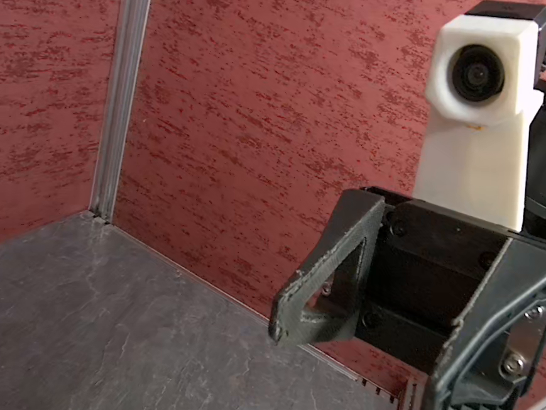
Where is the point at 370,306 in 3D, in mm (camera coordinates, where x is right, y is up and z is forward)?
(47, -46, 196)

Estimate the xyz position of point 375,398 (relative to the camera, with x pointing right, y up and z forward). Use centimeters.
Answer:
(18.5, -32.4, 72.3)

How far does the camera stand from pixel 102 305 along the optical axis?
717 mm

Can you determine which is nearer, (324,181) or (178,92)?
(324,181)

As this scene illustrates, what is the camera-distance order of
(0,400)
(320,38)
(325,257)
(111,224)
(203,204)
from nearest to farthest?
(325,257) → (0,400) → (320,38) → (203,204) → (111,224)

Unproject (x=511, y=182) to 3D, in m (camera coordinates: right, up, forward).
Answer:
(0.099, 0.009, 0.164)

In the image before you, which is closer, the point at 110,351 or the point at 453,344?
the point at 453,344

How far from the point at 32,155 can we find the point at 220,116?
31.6 centimetres

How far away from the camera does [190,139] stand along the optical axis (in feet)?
2.803

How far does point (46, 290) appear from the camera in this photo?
0.710 metres

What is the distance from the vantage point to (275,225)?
0.825m

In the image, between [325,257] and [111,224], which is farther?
[111,224]

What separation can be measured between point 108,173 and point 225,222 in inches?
10.47

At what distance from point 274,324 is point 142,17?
0.794 metres

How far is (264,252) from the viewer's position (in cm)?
85.1

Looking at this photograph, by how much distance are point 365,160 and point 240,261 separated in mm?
330

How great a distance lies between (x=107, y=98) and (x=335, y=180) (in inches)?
18.18

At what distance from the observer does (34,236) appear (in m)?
0.805

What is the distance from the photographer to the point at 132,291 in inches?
30.20

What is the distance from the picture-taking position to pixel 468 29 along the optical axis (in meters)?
0.146

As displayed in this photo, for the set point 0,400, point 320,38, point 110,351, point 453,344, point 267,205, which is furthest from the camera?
point 267,205

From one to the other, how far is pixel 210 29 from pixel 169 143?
8.68 inches

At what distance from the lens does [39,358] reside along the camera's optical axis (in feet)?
1.980
